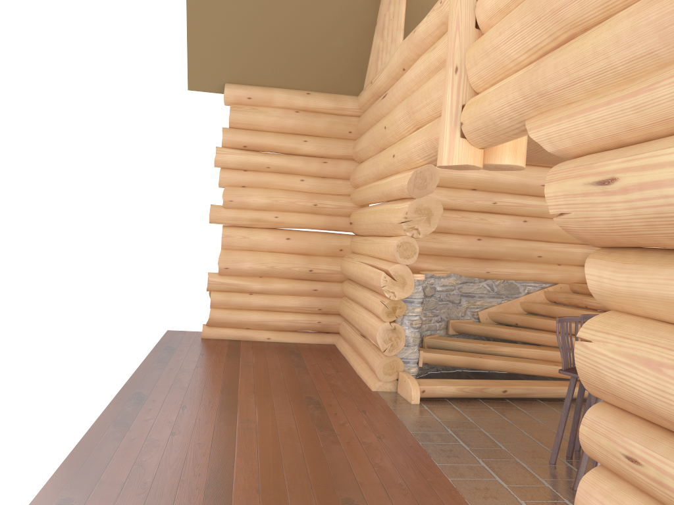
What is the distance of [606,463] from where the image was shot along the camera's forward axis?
2.75 meters

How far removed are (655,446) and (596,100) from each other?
1.73m

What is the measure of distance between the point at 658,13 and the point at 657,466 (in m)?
1.94

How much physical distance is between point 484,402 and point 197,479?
157 inches

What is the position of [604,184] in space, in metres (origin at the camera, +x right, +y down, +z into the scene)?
(1.27, -0.32, 2.78)

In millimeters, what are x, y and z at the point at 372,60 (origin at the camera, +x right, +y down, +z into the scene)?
(586, -3196, 9721)

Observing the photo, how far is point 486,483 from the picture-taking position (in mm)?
4721

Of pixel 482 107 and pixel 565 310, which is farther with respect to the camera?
pixel 565 310

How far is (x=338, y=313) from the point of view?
34.2ft

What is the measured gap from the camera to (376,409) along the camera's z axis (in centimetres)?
654

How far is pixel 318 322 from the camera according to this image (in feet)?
33.7

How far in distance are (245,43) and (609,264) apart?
7.94 meters

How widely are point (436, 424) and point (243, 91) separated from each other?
253 inches

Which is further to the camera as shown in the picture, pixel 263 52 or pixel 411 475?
pixel 263 52

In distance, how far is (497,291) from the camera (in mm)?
8929

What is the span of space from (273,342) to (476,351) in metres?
3.63

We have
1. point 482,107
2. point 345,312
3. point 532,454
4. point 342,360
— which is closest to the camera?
point 482,107

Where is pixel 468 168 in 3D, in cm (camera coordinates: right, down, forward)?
(116, -75, 514)

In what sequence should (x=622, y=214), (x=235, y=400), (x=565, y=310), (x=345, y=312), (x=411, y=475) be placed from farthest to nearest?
(x=345, y=312)
(x=565, y=310)
(x=235, y=400)
(x=411, y=475)
(x=622, y=214)

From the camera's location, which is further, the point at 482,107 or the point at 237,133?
the point at 237,133

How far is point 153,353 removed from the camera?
8.61 metres

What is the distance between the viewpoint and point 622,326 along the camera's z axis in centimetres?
274

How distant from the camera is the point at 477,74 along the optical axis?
4.76 m
